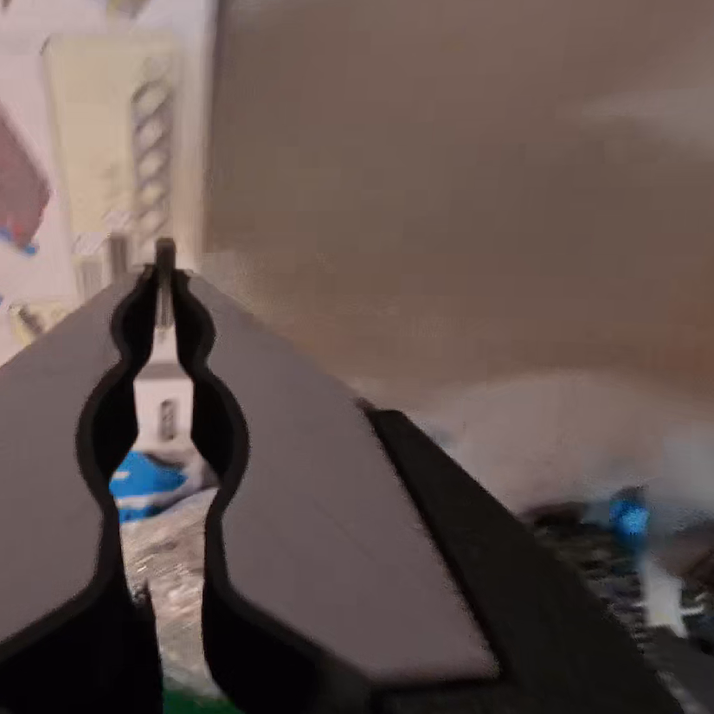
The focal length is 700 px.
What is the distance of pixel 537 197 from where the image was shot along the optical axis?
19.1 cm

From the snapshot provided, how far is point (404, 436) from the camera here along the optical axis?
97 millimetres

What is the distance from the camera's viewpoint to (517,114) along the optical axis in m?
0.171

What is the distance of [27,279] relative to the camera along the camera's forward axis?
161 millimetres

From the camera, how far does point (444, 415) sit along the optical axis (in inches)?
10.03

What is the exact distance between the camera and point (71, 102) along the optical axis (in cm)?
12.8

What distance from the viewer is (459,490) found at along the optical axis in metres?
0.090

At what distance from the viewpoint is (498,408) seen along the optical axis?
0.259 m
